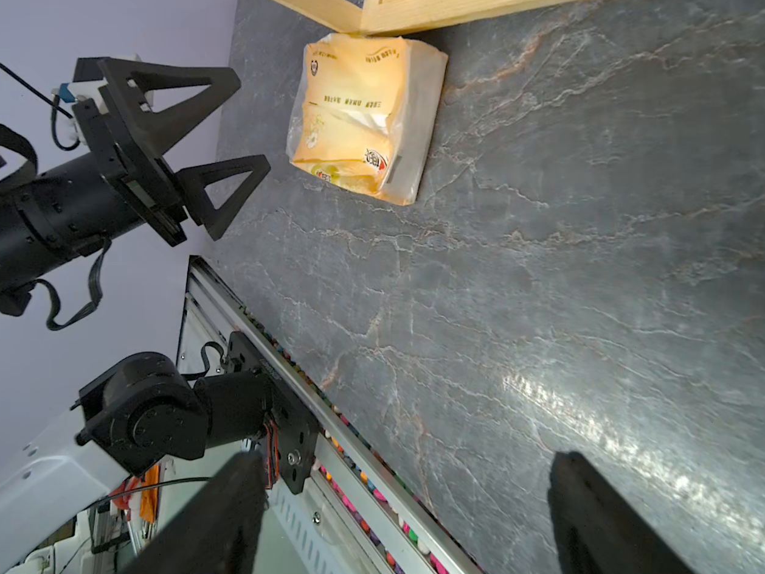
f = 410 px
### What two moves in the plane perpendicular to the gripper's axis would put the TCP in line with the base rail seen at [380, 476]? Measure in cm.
left by 1.6 cm; down by 18.2 cm

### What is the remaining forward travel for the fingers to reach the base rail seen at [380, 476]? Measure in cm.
13.3 cm

